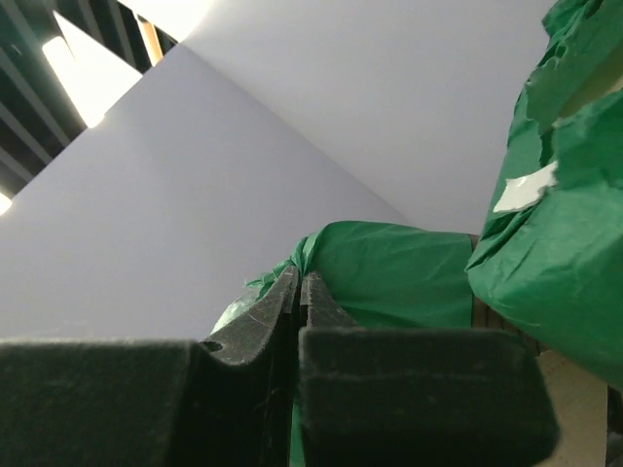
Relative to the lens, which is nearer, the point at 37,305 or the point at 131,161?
the point at 37,305

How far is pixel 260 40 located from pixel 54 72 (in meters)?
2.931

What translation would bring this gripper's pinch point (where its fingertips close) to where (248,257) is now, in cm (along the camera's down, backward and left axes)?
(2.4, -43.5, 10.4)

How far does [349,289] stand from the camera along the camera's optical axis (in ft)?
0.495

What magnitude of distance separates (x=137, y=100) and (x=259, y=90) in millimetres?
194

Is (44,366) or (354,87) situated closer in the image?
(44,366)

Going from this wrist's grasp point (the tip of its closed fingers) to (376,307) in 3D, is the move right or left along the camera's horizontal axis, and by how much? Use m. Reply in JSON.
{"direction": "right", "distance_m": 0.025}

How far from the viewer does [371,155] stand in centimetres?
57.5

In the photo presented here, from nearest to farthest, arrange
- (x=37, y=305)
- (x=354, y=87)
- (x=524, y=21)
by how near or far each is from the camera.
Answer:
(x=524, y=21), (x=354, y=87), (x=37, y=305)

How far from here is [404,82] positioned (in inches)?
16.77

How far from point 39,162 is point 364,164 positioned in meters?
3.623

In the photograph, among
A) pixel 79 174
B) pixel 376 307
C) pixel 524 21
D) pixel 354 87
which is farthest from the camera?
pixel 79 174

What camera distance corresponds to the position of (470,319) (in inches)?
5.53

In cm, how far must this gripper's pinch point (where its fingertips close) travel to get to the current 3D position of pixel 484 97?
31.6

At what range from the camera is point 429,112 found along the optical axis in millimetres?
435

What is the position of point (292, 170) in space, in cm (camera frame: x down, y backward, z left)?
(-9.8, -63.0, 4.3)

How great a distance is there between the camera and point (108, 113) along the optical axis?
0.596 m

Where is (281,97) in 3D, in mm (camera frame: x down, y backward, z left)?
(-211, -605, 59)

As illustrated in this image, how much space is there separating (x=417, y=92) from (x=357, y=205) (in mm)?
244

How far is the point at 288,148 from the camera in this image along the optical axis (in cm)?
63.7

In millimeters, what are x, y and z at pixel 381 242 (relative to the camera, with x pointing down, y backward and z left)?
(5, -157, -26)

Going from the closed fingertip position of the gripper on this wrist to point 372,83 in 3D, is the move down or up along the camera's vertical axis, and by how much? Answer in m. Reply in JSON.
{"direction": "up", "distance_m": 0.194}

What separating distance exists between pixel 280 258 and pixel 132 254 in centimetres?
21.6

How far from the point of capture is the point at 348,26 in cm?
41.6

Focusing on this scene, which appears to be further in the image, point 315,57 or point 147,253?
point 147,253

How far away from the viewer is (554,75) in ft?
0.321

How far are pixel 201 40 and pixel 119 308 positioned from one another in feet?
1.425
